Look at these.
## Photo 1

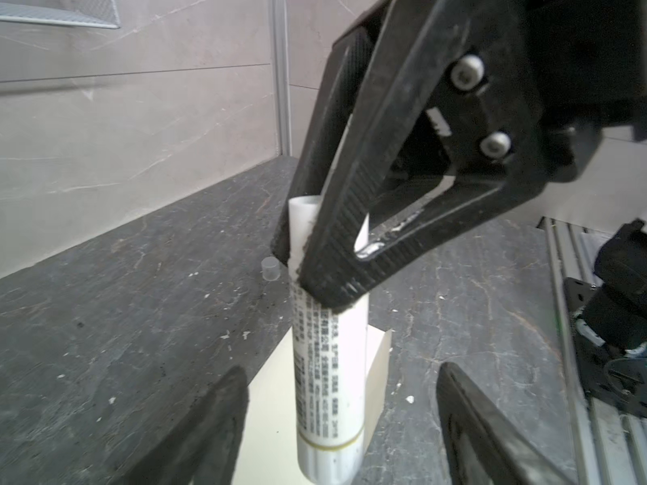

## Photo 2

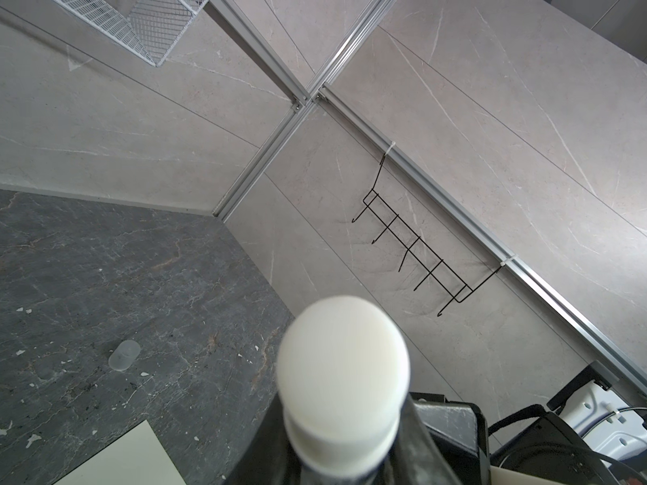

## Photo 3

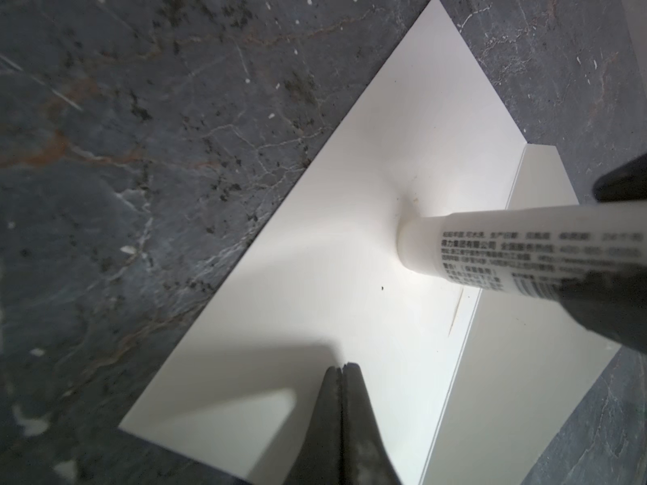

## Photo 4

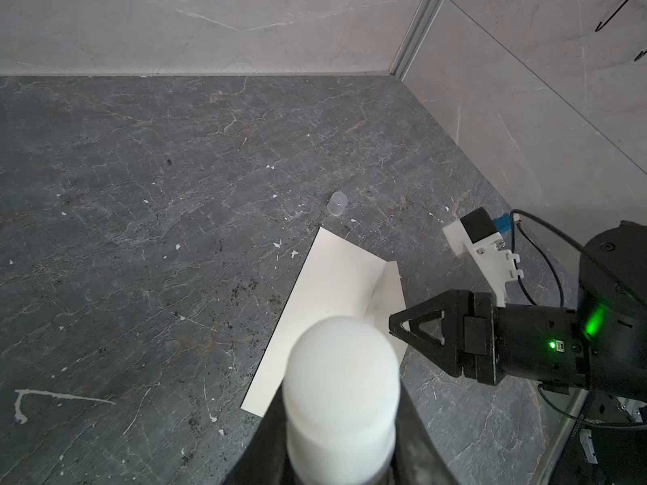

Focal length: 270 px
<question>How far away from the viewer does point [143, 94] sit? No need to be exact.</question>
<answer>About 0.41 m</answer>
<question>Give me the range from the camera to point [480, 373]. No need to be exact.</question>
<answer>About 0.21 m</answer>
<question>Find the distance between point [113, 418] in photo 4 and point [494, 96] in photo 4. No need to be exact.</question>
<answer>About 0.79 m</answer>
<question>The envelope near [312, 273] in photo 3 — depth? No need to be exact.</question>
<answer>About 0.10 m</answer>
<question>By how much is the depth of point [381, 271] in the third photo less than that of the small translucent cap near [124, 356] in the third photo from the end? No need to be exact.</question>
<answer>0.26 m</answer>
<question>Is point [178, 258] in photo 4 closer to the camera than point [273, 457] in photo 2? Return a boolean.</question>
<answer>False</answer>
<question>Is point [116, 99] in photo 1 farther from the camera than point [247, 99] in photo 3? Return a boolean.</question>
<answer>True</answer>
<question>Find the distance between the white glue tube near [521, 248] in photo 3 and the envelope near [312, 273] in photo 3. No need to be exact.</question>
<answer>About 0.06 m</answer>
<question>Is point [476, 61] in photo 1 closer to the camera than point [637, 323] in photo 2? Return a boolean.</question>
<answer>True</answer>
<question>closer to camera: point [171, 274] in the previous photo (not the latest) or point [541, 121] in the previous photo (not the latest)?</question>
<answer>Point [171, 274] in the previous photo (not the latest)</answer>
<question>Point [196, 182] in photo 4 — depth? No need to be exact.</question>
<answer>About 0.37 m</answer>
